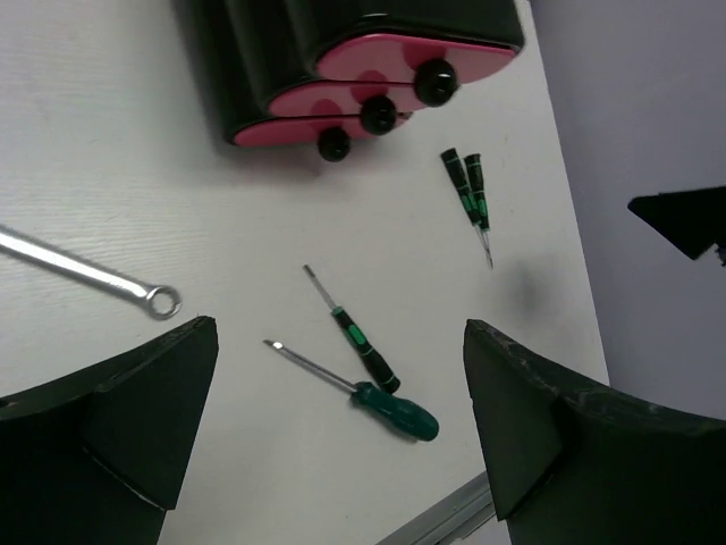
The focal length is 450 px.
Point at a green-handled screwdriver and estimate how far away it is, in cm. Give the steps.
Pixel: (374, 362)
Edge pixels: (305, 265), (394, 391)
Apparent size = √((394 − 305)² + (391 − 265)²) = 154 px
Physical size ≈ 14.6 cm
Depth = focal length × physical size ÷ apparent size = 450 × 14.6 ÷ 154 = 42.7 cm
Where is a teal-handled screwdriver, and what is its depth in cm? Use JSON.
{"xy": [404, 414], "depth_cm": 41.5}
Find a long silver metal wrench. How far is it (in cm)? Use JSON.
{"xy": [18, 244], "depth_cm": 27.0}
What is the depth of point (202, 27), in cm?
33.6
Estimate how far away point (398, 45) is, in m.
0.256
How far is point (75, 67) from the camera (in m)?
0.304
